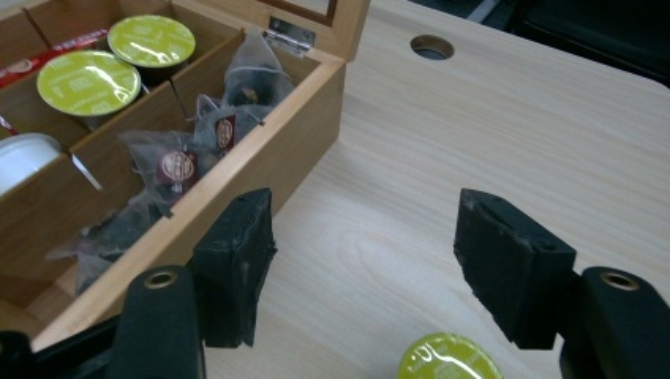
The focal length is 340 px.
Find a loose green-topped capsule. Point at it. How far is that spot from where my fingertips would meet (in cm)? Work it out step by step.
Where the fingertips would meet: at (361, 209), depth ≈ 11.2 cm
Loose green-topped capsule: at (447, 357), depth ≈ 16.4 cm
Ahead = object depth - fingertip depth = 16.4 - 11.2 = 5.2 cm
Right of the fingertips ≈ 4.6 cm
Down from the fingertips ≈ 7.4 cm
Total distance = √(ahead² + right² + down²) = √(5.2² + 4.6² + 7.4²) = 10.1 cm
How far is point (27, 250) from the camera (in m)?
0.175
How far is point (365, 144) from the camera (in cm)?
29.0
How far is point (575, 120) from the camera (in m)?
0.326
